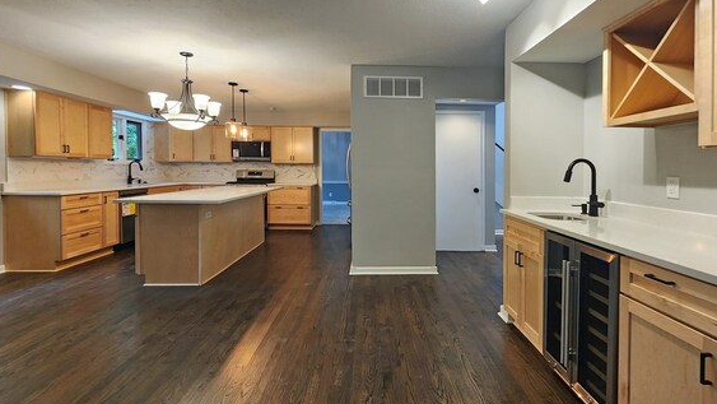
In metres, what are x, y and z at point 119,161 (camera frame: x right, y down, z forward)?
(-4.16, -0.71, 6.72)

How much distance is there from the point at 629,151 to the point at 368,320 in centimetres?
216

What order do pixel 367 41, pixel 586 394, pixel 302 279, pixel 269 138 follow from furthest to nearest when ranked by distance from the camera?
pixel 269 138
pixel 302 279
pixel 367 41
pixel 586 394

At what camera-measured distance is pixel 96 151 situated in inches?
219

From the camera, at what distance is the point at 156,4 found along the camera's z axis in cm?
280

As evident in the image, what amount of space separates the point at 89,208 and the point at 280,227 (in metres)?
3.44

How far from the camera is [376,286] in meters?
3.89

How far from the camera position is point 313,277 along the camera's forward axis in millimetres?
4256

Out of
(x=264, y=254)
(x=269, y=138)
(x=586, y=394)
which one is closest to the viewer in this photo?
(x=586, y=394)

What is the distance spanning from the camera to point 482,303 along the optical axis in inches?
130

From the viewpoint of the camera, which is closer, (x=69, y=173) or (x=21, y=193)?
(x=21, y=193)

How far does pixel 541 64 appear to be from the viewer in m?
2.90

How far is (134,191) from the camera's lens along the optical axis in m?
5.93

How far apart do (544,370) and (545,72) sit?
2156 millimetres

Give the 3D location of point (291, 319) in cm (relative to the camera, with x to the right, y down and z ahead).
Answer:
(-53, 93, 301)

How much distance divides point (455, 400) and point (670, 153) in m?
1.77

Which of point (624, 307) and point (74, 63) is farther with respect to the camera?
point (74, 63)

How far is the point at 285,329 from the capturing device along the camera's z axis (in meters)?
2.81

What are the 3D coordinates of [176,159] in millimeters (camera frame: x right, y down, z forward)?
(-3654, -845, 7728)

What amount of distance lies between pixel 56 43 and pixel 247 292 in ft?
9.98

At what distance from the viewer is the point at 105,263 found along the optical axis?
4921mm

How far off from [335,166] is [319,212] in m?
4.27

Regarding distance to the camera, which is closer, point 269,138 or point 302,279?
point 302,279
